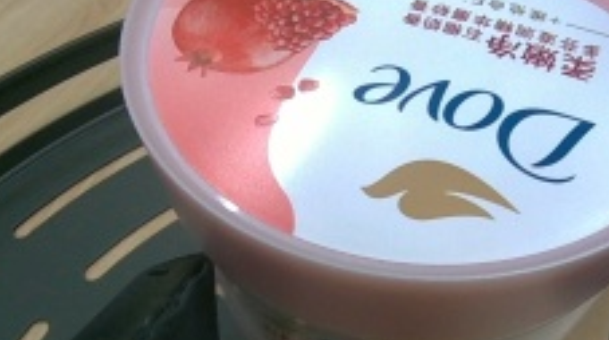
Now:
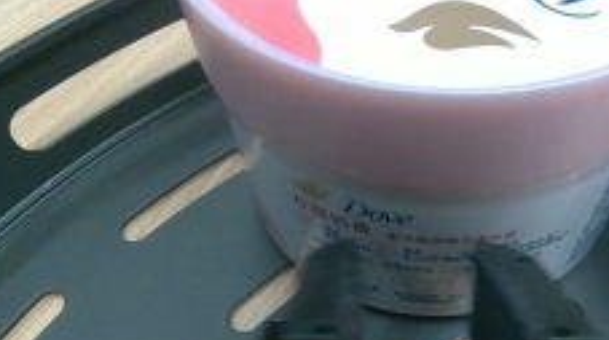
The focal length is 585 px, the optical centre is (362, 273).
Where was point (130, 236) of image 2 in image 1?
[19, 234]
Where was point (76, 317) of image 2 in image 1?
out of view
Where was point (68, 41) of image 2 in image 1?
out of view
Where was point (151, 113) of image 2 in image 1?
[32, 157]
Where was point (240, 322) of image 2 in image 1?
[89, 279]
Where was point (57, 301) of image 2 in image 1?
out of view
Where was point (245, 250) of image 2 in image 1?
[94, 236]
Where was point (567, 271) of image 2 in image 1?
hidden
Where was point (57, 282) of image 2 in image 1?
out of view
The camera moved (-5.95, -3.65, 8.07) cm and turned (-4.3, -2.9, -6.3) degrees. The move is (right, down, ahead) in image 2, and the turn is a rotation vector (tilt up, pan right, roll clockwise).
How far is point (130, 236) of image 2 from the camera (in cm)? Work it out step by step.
In image 1: (19, 234)
Lens distortion: small
Without the rotation = (19, 234) rotated by (4.3, 2.9, 6.3) degrees = (63, 156)
Disparity in y = 156 - 236 = -80 px
Pixels from centre = 156 - 273 = -117 px
Depth = (focal length * move down - pixels from centre * move ahead) / disparity = (585 * (-3.65) - (-117) * 8.07) / (-80) = (-2135.25 - (-944.19)) / (-80) = -1191.06 / (-80) = 14.9 cm
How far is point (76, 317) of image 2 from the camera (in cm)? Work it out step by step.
In image 1: out of view, so can't triangulate
Estimated depth ≈ 14.0 cm
